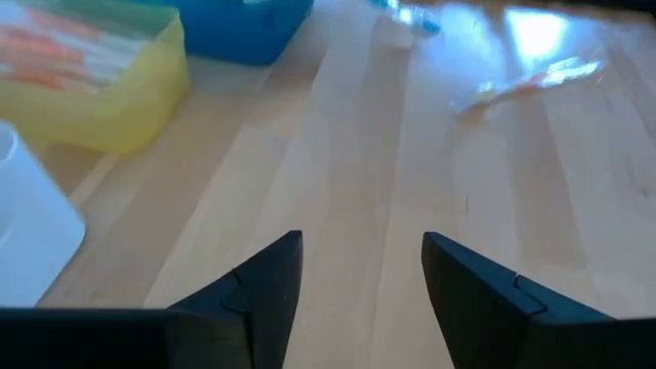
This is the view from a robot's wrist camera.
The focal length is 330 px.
Depth reading at the spot at x=205, y=14?
Options: 108 mm | 528 mm | 184 mm | 311 mm
311 mm
Depth reading at the spot at x=37, y=273?
Options: 117 mm | 190 mm | 306 mm
190 mm
Depth reading at the spot at x=388, y=265?
Options: 1065 mm | 486 mm | 101 mm | 222 mm
222 mm
